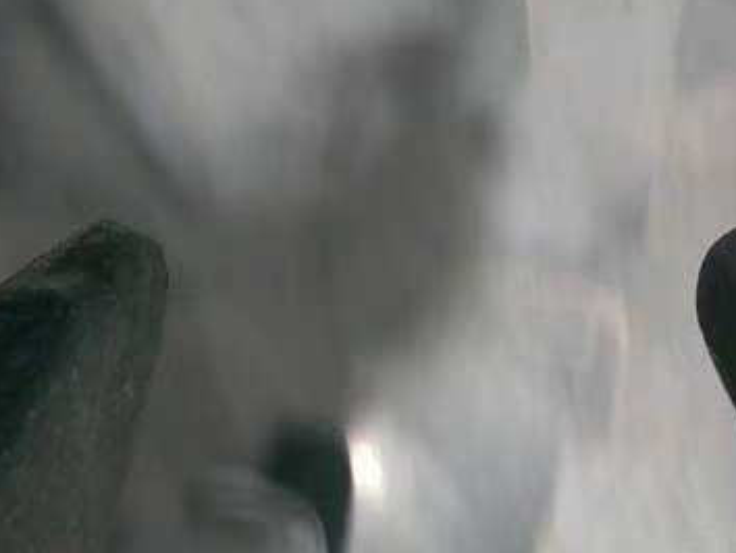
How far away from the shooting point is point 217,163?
63.9 cm

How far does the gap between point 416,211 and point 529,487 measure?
0.721 feet

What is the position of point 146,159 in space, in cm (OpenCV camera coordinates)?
(-16.9, -9.0, 64.1)

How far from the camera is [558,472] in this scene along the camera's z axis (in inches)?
24.98

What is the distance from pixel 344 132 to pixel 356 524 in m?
0.290

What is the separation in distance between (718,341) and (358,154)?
55.1 cm

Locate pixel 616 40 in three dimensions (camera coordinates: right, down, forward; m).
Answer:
(0.193, -0.185, 0.646)

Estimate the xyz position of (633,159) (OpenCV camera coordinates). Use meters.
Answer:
(0.203, -0.091, 0.643)

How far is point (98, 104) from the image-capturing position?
0.647 m

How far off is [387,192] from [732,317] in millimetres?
547

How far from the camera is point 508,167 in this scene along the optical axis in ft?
2.097

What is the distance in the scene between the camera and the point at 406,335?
0.633 meters

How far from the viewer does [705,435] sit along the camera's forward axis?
637mm

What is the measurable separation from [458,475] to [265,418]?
14.7 cm

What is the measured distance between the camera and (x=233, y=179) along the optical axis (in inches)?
25.10

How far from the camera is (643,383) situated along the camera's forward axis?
2.090ft

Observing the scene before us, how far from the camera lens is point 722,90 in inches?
25.50

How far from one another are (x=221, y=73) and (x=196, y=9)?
5.6cm
